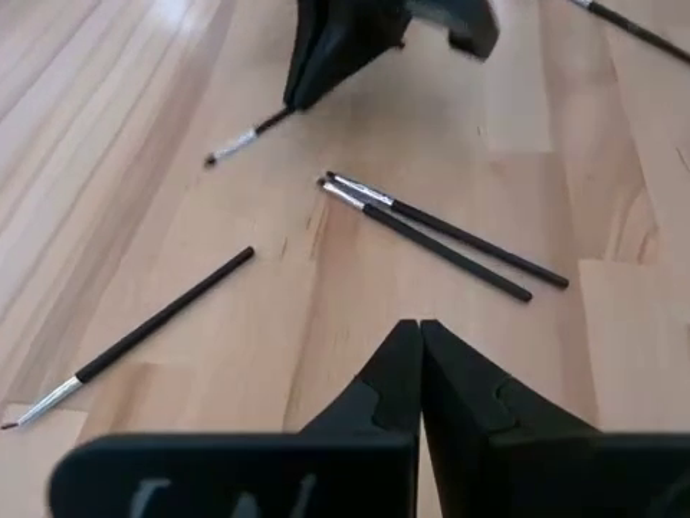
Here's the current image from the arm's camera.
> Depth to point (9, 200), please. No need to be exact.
Around 0.31 m
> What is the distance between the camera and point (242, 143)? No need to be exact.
Around 0.32 m
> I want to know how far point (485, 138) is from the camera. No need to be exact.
Around 0.30 m
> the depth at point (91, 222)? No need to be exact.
Around 0.29 m
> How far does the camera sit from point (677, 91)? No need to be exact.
Around 0.30 m
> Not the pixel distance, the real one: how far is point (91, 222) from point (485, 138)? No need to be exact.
Around 0.25 m
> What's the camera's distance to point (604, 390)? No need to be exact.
Around 0.20 m
